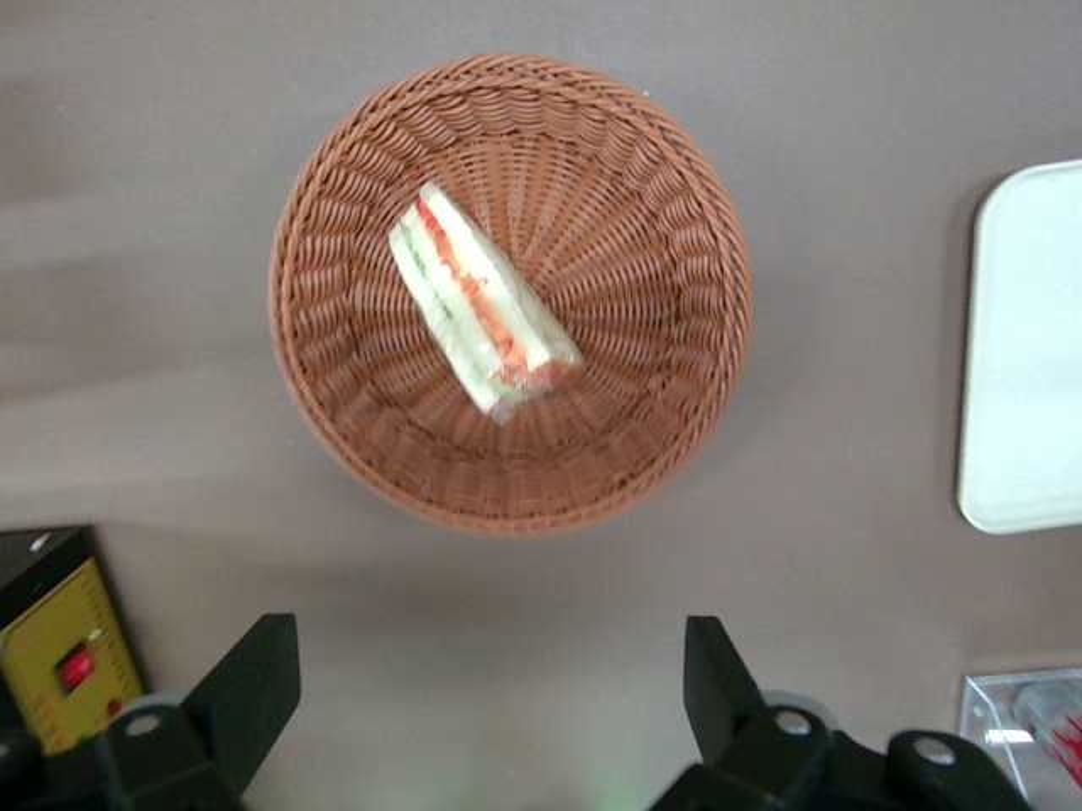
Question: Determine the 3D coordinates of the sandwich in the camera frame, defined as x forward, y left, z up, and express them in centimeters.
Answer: (35.0, 3.4, 6.1)

